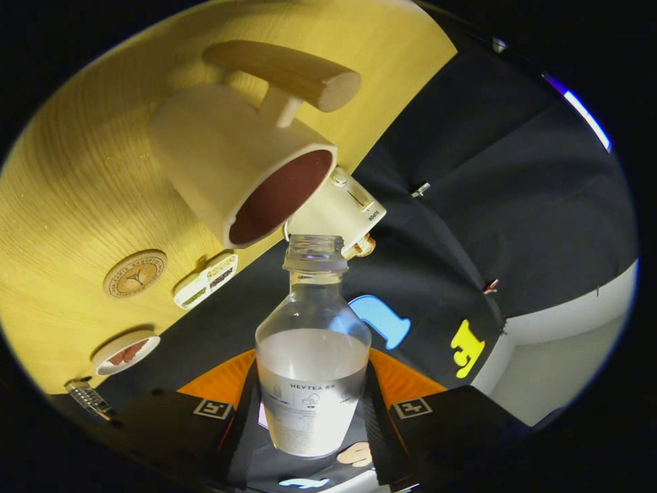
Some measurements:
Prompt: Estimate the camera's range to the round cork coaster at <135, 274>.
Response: 6.3 inches

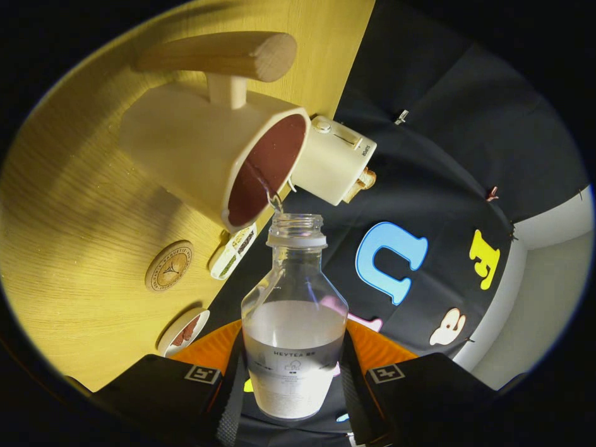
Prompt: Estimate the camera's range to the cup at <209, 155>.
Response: 2.5 inches

